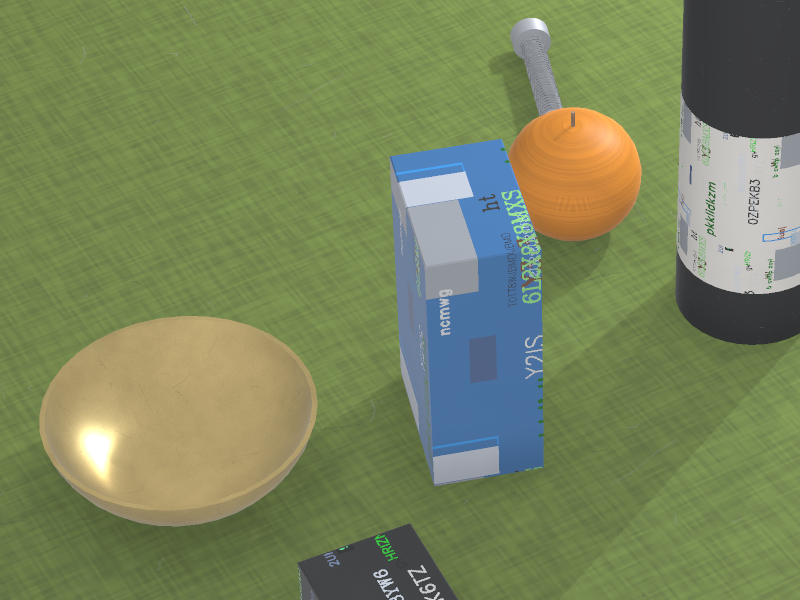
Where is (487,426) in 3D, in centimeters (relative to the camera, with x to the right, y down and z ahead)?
(4.8, 7.0, 168.6)

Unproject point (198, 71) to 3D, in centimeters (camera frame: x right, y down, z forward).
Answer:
(-13.2, -14.9, 199.9)

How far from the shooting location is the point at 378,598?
159.7cm

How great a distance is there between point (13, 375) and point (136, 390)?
85 millimetres

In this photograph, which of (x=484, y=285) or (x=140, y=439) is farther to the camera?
(x=140, y=439)

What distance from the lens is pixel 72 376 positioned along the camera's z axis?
5.669ft

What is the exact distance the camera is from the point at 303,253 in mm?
1861

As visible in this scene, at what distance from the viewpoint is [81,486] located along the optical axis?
1.65m

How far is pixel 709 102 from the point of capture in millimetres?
1681

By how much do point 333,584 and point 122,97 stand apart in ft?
1.61

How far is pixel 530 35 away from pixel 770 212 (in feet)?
1.03

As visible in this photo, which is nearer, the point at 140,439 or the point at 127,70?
the point at 140,439

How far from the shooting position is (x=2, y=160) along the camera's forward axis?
1.94 m

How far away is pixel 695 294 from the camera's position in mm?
1781

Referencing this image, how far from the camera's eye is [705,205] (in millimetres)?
1730

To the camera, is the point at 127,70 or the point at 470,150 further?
the point at 127,70

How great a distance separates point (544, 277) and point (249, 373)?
201 millimetres
